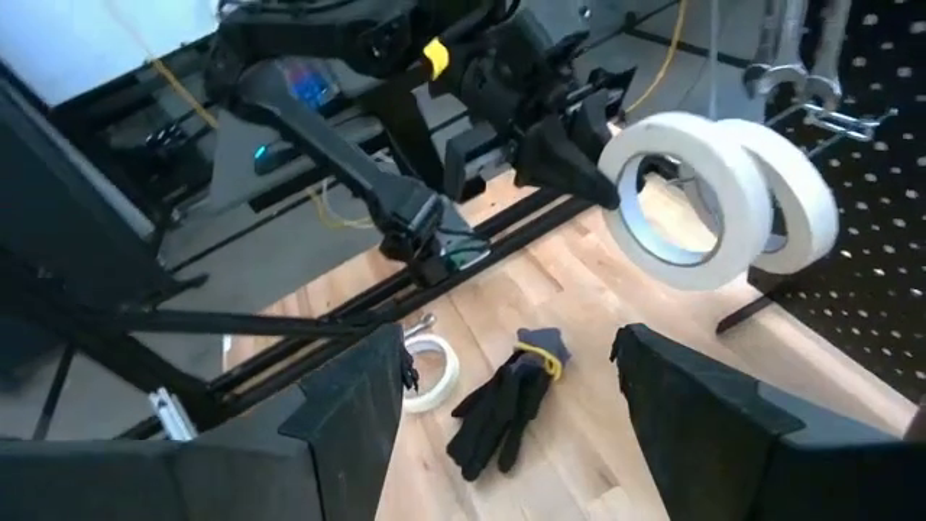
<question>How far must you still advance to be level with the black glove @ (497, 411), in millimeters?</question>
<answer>294mm</answer>
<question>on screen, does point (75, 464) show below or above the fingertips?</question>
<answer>Below</answer>
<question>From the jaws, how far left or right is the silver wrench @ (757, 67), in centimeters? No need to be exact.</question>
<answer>Right by 17cm</answer>
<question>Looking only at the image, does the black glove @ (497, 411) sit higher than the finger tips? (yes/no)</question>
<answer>No</answer>
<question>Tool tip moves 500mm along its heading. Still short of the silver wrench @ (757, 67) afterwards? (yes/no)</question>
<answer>No</answer>
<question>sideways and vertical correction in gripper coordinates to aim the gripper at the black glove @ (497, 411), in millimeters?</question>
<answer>Right by 15mm, down by 253mm</answer>
